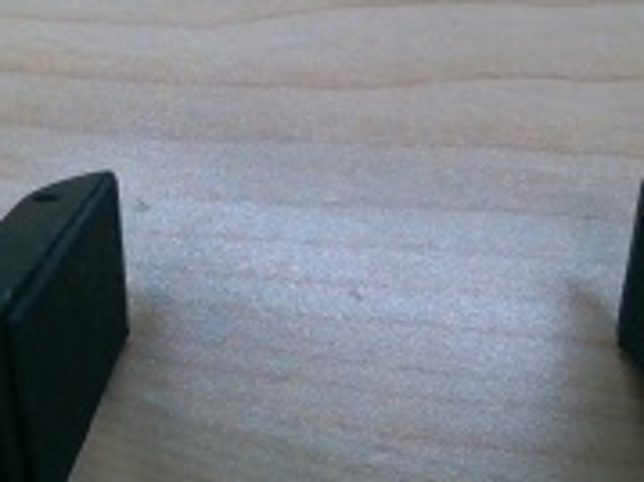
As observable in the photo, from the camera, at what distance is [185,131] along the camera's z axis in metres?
0.118

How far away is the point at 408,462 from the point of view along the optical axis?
0.321 feet

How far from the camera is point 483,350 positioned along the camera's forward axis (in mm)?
104

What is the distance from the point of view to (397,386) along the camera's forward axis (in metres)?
0.102

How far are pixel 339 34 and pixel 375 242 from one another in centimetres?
3.8

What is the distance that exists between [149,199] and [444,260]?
4.3 centimetres

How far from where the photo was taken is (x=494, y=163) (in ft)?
0.384

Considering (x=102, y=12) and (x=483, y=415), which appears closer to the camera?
(x=483, y=415)

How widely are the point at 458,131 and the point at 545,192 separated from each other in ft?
0.052

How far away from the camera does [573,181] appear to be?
0.116 m

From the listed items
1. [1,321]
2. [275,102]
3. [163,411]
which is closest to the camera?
[1,321]

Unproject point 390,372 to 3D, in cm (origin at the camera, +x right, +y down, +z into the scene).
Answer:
(0.9, 1.7, 10.3)

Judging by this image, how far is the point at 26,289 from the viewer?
0.216 feet

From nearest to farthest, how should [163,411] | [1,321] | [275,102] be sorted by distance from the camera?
[1,321] → [163,411] → [275,102]

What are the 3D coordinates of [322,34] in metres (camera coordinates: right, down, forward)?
(0.000, -0.034, 0.127)

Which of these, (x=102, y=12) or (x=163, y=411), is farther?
(x=102, y=12)

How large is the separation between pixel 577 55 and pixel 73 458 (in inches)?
3.84

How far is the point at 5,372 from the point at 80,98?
0.068m

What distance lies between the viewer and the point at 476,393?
102mm

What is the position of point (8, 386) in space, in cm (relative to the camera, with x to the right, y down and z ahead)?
(-2.5, 1.2, 6.3)

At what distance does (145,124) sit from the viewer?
0.119 meters

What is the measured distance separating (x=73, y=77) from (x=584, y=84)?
3.20 inches

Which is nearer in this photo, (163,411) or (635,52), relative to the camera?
(163,411)
